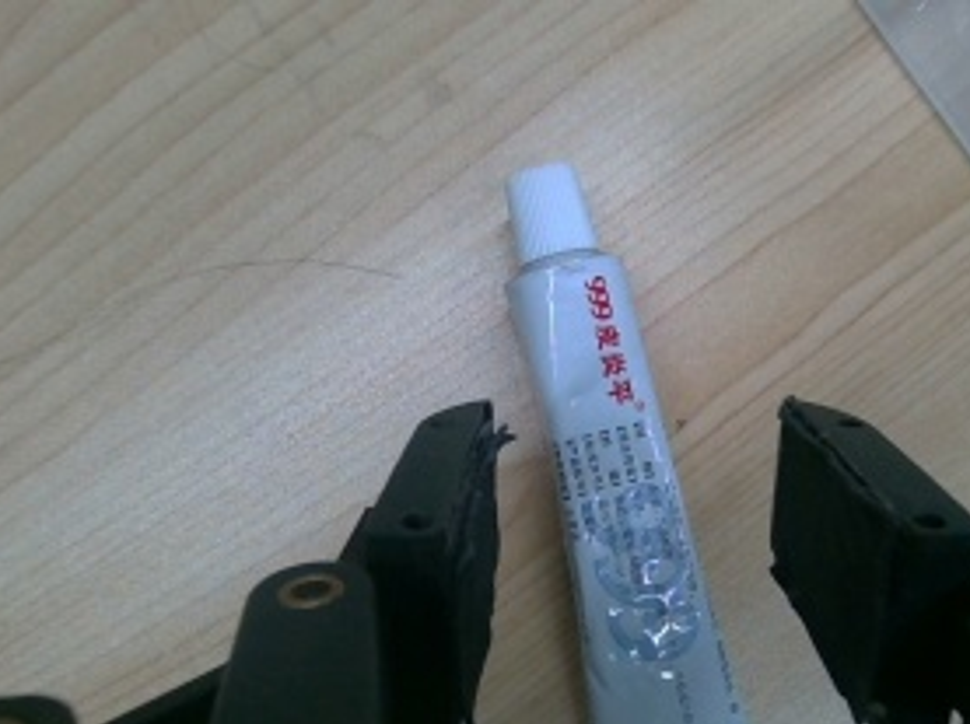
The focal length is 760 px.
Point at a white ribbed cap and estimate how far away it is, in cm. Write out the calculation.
Position in the image: (544, 190)
Edge pixels: (513, 219), (584, 201)
Apparent size = √((584 − 513)² + (219 − 201)²) = 73 px
True size ≈ 1.3 cm
Distance from the camera = focal length × true size / apparent size = 760 × 1.3 / 73 = 13.5 cm
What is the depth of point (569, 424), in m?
0.125
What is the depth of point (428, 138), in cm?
14.6
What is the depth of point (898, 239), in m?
0.151
